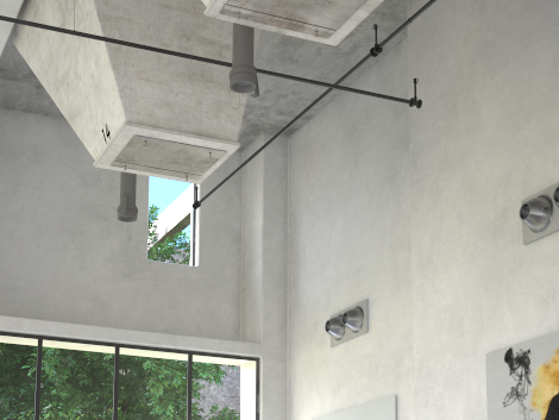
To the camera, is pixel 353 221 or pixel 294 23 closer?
pixel 294 23

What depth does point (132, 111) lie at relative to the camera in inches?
407

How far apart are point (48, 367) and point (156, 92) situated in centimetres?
2309

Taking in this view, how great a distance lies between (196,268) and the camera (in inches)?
661

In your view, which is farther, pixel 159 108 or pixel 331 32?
pixel 159 108

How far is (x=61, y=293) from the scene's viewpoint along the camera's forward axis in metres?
15.7

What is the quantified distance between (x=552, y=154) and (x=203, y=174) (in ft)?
11.6

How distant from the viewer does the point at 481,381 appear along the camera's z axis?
10.8 metres

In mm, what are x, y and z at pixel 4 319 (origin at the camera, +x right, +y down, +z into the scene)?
(-3838, 1497, 14359)

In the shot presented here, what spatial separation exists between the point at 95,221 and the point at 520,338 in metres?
7.94

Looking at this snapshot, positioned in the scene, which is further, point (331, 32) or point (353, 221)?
point (353, 221)

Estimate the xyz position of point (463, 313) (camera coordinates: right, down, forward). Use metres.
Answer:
(1.97, 1.11, 11.34)

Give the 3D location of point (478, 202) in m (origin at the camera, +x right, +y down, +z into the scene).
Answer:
(2.11, -0.05, 11.46)

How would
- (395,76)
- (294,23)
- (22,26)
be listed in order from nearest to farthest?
1. (294,23)
2. (22,26)
3. (395,76)

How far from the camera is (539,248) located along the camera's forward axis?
34.1 ft

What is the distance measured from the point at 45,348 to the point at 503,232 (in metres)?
23.8

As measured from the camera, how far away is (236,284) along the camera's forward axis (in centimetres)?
1700

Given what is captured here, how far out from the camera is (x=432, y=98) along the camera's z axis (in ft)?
41.6

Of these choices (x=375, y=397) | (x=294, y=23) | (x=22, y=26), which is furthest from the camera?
(x=375, y=397)

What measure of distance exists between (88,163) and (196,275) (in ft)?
7.95

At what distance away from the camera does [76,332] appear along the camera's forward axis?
14.8m

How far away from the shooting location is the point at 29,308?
50.4 ft

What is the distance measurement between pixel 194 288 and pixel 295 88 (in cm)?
346
